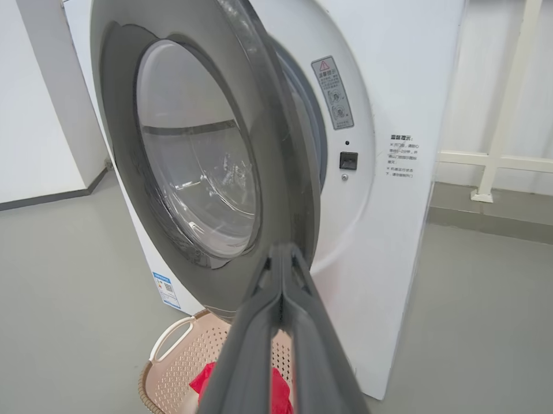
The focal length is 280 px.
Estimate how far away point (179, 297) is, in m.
0.734
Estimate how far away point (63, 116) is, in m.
1.596
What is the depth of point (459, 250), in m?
0.964
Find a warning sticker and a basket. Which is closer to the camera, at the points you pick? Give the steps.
Warning sticker: pixel (322, 66), depth ≈ 32.7 cm
Basket: pixel (169, 397), depth ≈ 52.9 cm
Compare the depths: 32.7 < 52.9
Closer: warning sticker
